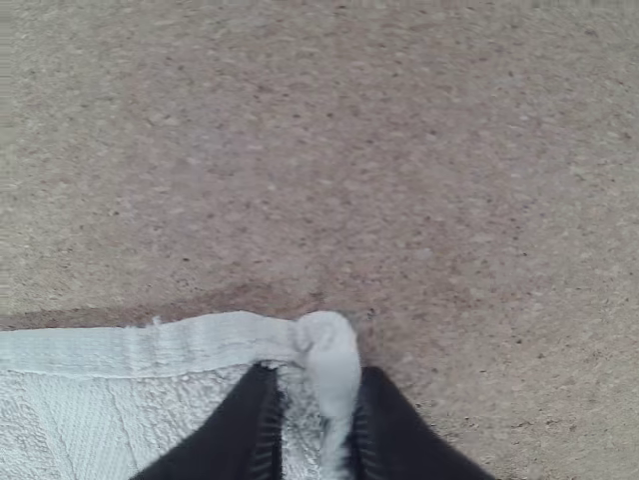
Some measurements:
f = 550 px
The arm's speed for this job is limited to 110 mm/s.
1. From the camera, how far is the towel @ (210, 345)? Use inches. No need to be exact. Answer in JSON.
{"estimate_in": 4}
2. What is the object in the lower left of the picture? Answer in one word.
Towel
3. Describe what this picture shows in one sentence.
A pale towel with a hemmed edge lies on a brown speckled surface, with dark gripper fingers at its corner.
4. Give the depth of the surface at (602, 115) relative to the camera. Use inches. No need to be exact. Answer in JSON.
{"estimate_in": 4}
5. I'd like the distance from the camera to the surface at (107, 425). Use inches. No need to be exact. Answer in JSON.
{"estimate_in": 4}
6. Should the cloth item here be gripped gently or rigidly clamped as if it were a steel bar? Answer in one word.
Gently
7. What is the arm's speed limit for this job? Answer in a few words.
110 mm/s
